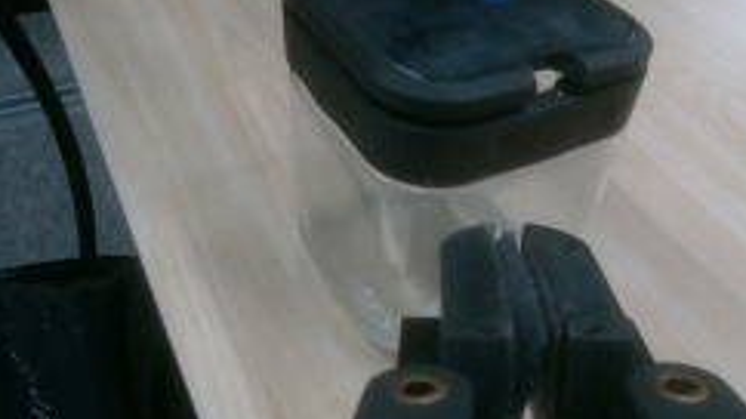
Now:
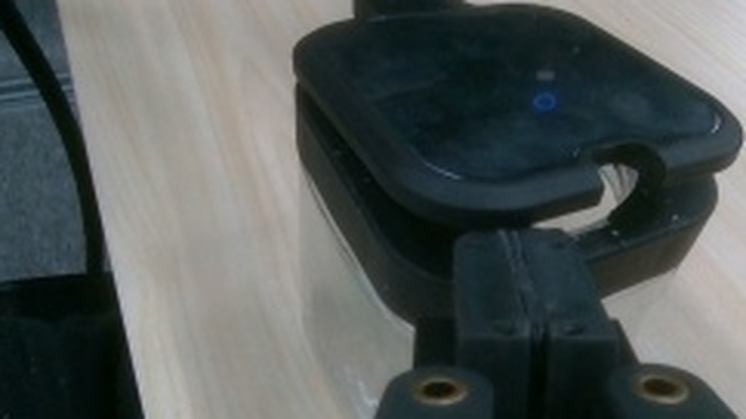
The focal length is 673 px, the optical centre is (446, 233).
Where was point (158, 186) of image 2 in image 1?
[157, 136]
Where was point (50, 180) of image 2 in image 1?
[32, 195]
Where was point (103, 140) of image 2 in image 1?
[101, 100]
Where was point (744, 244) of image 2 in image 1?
[696, 159]
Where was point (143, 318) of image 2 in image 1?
[154, 243]
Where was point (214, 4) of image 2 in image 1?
out of view
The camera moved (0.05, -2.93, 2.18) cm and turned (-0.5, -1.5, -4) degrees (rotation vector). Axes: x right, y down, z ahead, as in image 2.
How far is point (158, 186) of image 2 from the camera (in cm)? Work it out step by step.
Match in image 1: (157, 136)
Lens distortion: small
Corrected for the turn = (157, 136) rotated by (0.5, 1.5, 4) degrees = (185, 112)
Shift in y = 112 - 186 = -74 px
Pixels from centre = 112 - 233 = -121 px
Depth = (focal length * move down - pixels from centre * move ahead) / shift = (673 * (-2.93) - (-121) * 2.18) / (-74) = (-1971.89 - (-263.78)) / (-74) = -1708.11 / (-74) = 23.1 cm
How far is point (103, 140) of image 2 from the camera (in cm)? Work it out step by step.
Match in image 1: (101, 100)
Lens distortion: small
Corrected for the turn = (101, 100) rotated by (0.5, 1.5, 4) degrees = (132, 73)
Shift in y = 73 - 140 = -67 px
Pixels from centre = 73 - 233 = -160 px
Depth = (focal length * move down - pixels from centre * move ahead) / shift = (673 * (-2.93) - (-160) * 2.18) / (-67) = (-1971.89 - (-348.8)) / (-67) = -1623.09 / (-67) = 24.2 cm
